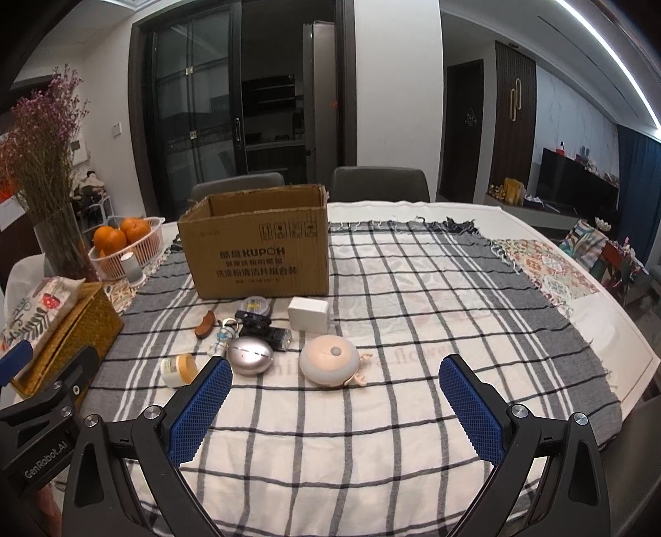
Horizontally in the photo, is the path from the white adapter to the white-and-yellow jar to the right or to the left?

left

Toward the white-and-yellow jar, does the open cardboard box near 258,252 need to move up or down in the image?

down

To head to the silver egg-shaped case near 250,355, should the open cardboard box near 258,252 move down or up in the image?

down

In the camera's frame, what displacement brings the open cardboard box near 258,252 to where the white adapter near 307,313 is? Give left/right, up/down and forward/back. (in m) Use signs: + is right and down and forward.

(0.076, 0.085, -0.026)

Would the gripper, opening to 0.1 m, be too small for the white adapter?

No

